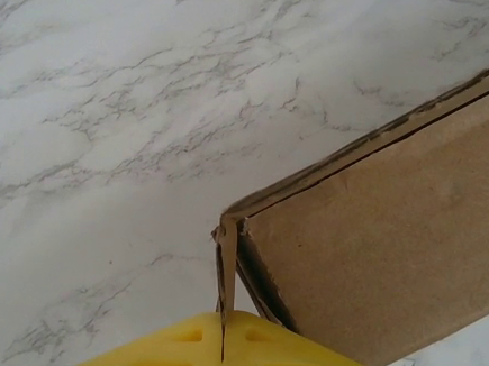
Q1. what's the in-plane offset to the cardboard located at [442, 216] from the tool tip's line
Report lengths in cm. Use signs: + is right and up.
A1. [5.9, 1.0]

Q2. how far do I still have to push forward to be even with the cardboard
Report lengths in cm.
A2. 3.5

